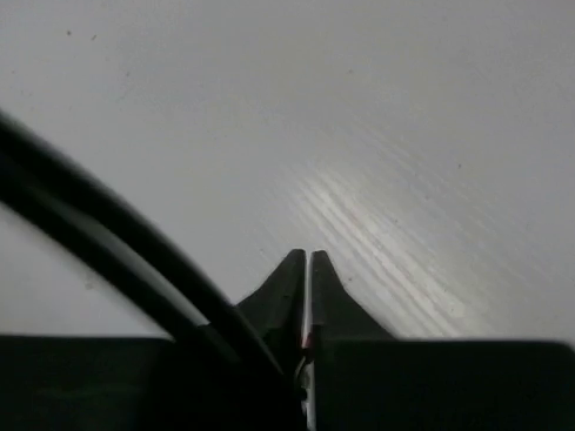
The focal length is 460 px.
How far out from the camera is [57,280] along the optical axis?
0.27m

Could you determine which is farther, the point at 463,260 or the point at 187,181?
the point at 187,181

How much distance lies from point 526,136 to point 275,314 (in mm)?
158

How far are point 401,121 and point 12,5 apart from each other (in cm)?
33.5

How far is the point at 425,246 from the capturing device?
0.642ft

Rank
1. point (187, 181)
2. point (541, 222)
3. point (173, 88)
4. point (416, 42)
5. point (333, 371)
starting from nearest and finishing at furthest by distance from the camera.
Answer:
point (333, 371) → point (541, 222) → point (416, 42) → point (187, 181) → point (173, 88)

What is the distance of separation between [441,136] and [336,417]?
197 millimetres

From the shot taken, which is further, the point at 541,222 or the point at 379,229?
the point at 379,229

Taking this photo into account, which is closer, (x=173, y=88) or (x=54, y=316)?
(x=54, y=316)

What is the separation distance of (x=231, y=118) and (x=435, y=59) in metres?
0.11

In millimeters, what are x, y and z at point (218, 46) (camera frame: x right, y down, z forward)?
(-42, -102, 280)

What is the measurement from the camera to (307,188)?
0.23 metres

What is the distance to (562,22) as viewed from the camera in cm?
20.4

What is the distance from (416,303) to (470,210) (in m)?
0.05

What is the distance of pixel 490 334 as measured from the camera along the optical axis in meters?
0.17

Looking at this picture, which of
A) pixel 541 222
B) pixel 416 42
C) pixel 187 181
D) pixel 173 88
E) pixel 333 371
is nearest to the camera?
pixel 333 371

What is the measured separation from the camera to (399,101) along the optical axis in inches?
8.78

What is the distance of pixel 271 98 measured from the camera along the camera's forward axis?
0.25 m

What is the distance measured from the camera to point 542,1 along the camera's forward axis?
21.2 centimetres

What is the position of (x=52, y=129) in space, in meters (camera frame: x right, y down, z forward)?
(-0.151, -0.056, 0.308)

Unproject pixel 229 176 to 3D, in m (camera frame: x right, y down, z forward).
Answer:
(-0.030, -0.020, 0.245)

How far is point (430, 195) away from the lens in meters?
0.20
